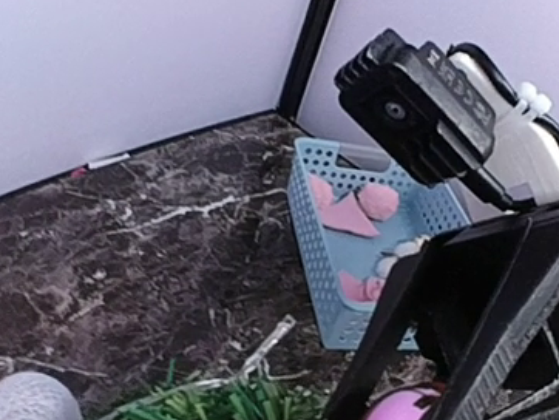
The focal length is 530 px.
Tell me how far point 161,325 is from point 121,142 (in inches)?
12.96

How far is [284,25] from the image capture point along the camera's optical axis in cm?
85.2

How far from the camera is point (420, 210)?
0.737 metres

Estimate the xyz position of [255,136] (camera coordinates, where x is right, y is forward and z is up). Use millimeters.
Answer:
(-39, 837, 116)

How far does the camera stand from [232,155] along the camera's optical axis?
2.558ft

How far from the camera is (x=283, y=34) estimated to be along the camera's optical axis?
2.831ft

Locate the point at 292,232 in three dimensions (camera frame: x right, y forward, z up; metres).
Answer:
(0.017, 0.670, -0.028)

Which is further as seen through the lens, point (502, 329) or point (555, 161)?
point (555, 161)

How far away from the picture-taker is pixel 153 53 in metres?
0.689

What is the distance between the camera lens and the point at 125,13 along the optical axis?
24.26 inches

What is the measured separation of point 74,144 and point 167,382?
1.222ft

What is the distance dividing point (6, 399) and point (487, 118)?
0.216 meters

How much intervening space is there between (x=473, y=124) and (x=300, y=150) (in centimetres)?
51.3

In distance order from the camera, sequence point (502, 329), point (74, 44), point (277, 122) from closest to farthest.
point (502, 329), point (74, 44), point (277, 122)

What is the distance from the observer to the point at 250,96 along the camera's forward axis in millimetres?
904

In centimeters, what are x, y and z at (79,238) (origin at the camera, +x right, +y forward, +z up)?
(-22.7, 57.3, -2.8)

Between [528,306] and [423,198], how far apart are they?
2.034 feet

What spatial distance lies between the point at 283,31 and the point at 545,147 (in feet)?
2.447

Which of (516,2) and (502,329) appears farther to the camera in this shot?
(516,2)

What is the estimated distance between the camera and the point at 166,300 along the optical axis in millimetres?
536

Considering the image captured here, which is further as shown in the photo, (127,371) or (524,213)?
(127,371)

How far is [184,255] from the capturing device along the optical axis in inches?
23.37

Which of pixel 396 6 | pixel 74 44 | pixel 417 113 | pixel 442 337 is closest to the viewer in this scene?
pixel 417 113
